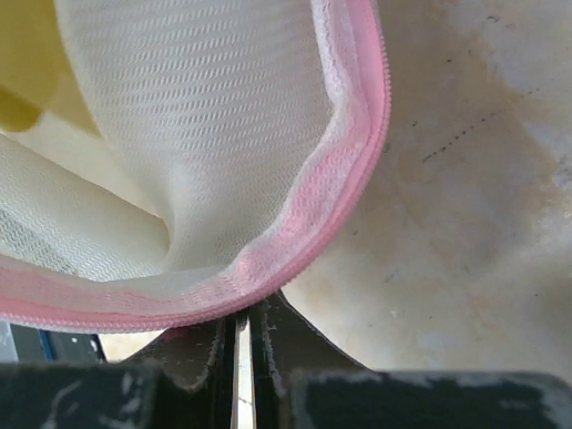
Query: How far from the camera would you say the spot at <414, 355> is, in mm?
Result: 154 mm
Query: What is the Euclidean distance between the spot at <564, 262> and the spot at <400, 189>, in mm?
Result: 50 mm
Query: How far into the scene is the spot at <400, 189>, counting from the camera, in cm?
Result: 15.6 cm
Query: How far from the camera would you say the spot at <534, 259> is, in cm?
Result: 13.0 cm
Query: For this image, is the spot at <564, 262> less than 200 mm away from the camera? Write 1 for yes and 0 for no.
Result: 1
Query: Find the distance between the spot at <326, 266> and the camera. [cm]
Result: 17.6 cm
